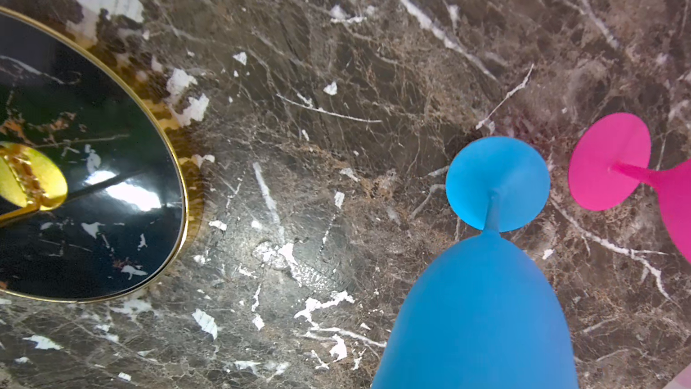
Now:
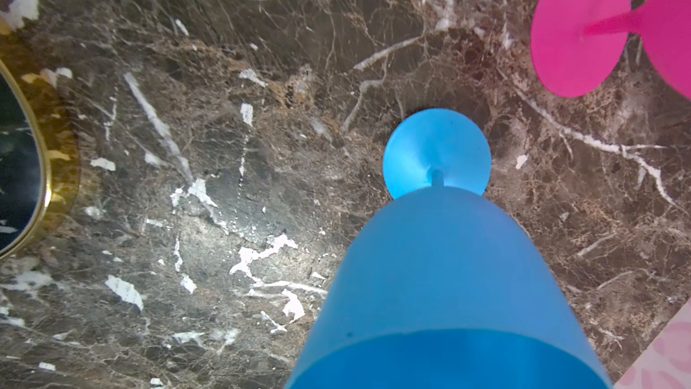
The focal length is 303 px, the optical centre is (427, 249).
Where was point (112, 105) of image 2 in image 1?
[237, 183]
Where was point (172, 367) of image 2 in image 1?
[226, 388]
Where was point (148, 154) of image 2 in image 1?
[255, 221]
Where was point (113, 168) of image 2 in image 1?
[225, 228]
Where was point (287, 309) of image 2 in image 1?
[333, 351]
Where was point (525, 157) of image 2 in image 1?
[551, 251]
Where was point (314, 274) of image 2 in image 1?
[362, 325]
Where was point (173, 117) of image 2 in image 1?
[281, 196]
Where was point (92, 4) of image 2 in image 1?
[244, 114]
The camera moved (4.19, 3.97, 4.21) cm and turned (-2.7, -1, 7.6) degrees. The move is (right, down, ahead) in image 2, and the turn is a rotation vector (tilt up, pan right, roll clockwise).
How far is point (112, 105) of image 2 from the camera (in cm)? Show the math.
Same point in image 1: (237, 183)
Lens distortion: small, but non-square pixels can throw off triangulation
Depth: about 16.6 cm
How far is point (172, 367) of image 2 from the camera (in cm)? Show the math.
Same point in image 1: (226, 388)
Lens distortion: small, but non-square pixels can throw off triangulation
Depth: about 23.9 cm
